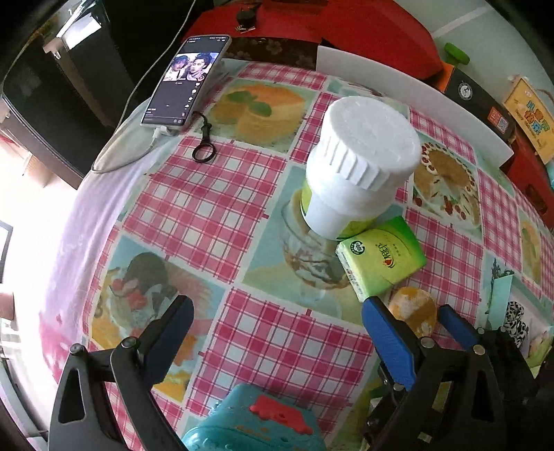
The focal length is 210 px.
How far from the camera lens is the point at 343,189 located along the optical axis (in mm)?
99

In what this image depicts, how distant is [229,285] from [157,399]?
0.131 meters

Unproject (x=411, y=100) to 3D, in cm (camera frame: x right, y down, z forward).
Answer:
(21.8, -22.3, 23.6)

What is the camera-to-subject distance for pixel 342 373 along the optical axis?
0.134 meters

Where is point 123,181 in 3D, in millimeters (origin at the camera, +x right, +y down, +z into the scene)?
(-171, -64, 187)

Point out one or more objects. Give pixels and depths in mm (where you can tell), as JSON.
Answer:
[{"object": "black ring strap", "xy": [204, 144]}, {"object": "teal case", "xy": [253, 420], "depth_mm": 80}, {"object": "phone", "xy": [185, 82], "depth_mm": 195}, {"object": "green tissue pack", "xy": [384, 257], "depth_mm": 140}]

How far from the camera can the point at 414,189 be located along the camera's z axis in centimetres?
17.9

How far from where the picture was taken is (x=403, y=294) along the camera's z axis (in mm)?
136

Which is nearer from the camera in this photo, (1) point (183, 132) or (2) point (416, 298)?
(2) point (416, 298)

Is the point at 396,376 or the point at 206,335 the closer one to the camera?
the point at 396,376

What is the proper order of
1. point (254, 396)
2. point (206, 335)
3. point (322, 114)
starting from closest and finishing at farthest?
point (254, 396), point (206, 335), point (322, 114)

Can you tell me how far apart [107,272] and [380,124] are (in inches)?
9.36

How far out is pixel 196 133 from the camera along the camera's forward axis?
205 mm

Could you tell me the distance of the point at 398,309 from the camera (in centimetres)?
13.2

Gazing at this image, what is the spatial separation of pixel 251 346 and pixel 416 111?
1.143 ft

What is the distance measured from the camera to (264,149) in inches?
7.68

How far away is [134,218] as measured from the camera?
0.170m

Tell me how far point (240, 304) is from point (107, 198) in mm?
192
